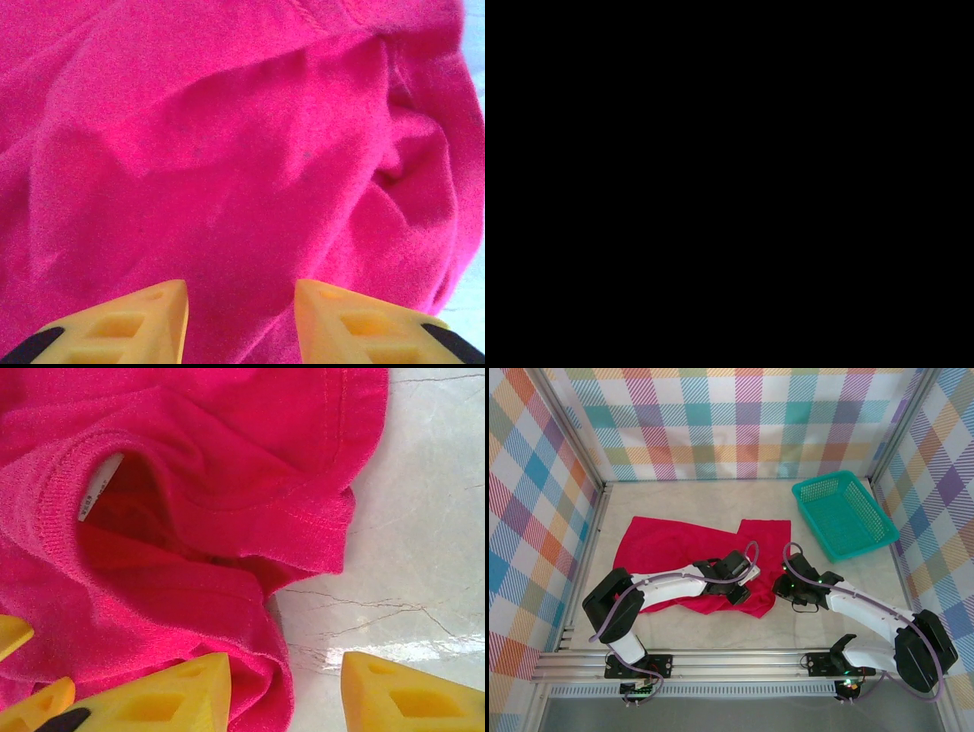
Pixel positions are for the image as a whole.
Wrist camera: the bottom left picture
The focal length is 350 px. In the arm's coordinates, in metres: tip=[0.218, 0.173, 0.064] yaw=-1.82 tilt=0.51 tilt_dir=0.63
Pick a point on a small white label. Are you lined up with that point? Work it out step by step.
Small white label: pixel (95, 487)
Going straight down, the gripper lands at: (337, 605)
Error right in the picture ≈ -0.061 m
Error up in the picture ≈ 0.049 m
Picture right, in the arm's axes = (cos(yaw), sin(yaw)) = (cos(-1.82), sin(-1.82)) = (-0.247, -0.969)
Picture up, in the arm's axes = (-sin(yaw), cos(yaw)) = (0.969, -0.247)
Move = error right × picture right + error up × picture up = -0.061 × (-0.247, -0.969) + 0.049 × (0.969, -0.247) = (0.063, 0.047) m
New position = tip + move = (0.218, 0.173) + (0.063, 0.047) = (0.281, 0.220) m
Distance to move = √(0.063² + 0.047²) = 0.079 m
Lined up (within 0.02 m)? 0.079 ≥ 0.02, so no
